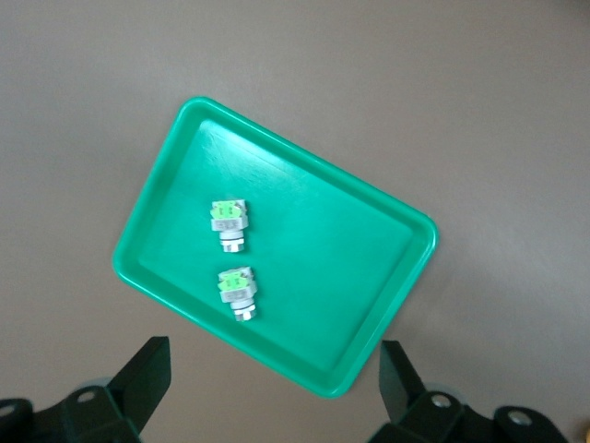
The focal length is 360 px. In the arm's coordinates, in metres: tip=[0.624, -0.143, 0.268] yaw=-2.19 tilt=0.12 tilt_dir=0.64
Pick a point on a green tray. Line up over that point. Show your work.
Green tray: at (336, 251)
Going straight down, the gripper lands at: (316, 264)
Gap right in the image ≈ 0.026 m
Gap up in the image ≈ 0.016 m
Image right, in the arm's axes = (cos(yaw), sin(yaw)) = (cos(-2.19), sin(-2.19)) = (-0.580, -0.814)
Image up, in the arm's axes = (-sin(yaw), cos(yaw)) = (0.814, -0.580)
Move = gap right · image right + gap up · image up = 0.026 · (-0.580, -0.814) + 0.016 · (0.814, -0.580) = (-0.002, -0.030) m
Goal = tip + move = (0.624, -0.143) + (-0.002, -0.030) = (0.622, -0.173) m
Distance to move = √((-0.002)² + (-0.030)²) = 0.030 m
Lined up already (within 0.02 m)? 0.030 ≥ 0.02, so no
